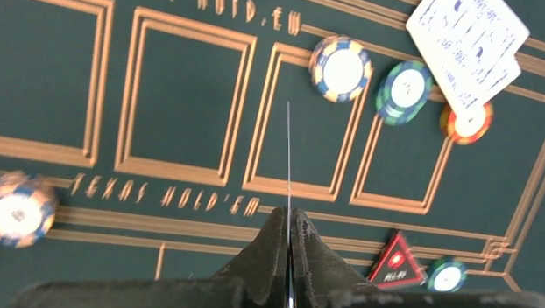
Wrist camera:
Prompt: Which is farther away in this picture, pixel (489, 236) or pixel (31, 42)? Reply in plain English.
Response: Pixel (489, 236), it's more distant.

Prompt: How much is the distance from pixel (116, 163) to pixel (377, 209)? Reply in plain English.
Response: I'd say 0.210m.

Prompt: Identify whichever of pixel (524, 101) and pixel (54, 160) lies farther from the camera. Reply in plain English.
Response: Looks like pixel (524, 101).

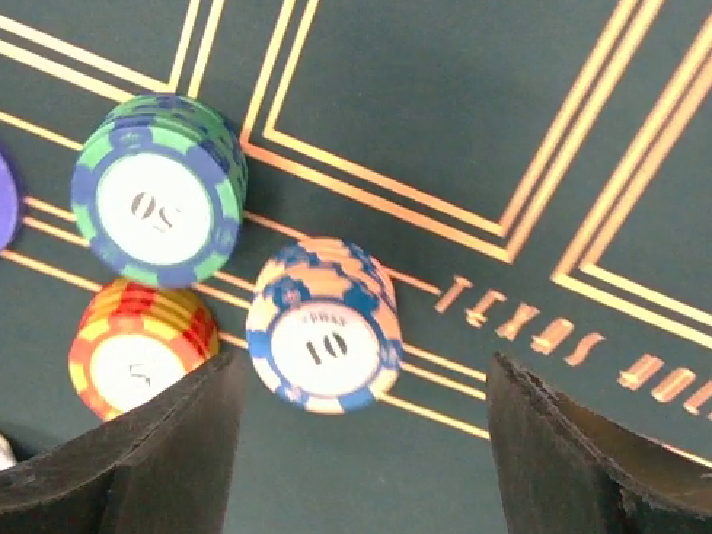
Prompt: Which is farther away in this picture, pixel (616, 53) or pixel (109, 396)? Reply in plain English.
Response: Pixel (109, 396), it's more distant.

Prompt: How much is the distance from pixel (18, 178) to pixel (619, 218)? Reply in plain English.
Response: I'd say 0.160m.

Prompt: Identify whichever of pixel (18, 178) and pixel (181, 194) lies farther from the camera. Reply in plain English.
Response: Looks like pixel (18, 178).

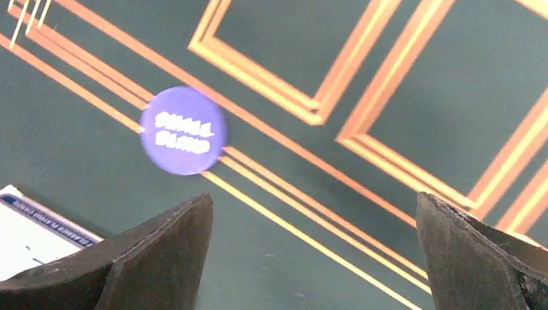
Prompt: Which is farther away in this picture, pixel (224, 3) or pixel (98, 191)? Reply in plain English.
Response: Pixel (98, 191), it's more distant.

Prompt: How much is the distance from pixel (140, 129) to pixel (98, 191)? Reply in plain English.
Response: I'd say 0.048m.

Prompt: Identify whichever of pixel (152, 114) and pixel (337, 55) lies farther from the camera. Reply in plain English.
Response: Looks like pixel (152, 114).

